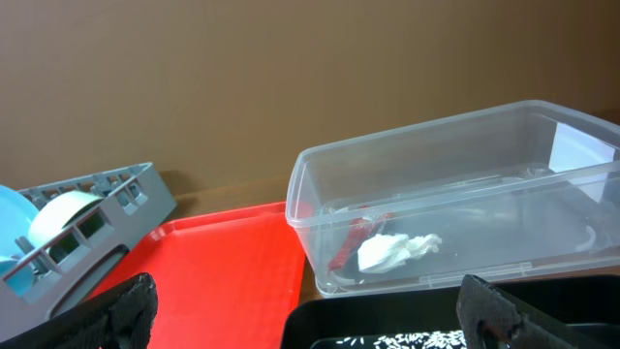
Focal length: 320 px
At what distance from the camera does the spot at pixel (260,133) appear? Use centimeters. 61.4 centimeters
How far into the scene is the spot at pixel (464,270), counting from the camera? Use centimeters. 30.1 centimeters
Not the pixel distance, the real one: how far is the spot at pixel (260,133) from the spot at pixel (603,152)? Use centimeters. 49.4 centimeters
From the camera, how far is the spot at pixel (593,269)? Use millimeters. 278 millimeters
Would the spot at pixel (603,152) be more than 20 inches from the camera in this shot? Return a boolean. false
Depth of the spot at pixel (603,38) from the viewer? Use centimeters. 49.1 centimeters
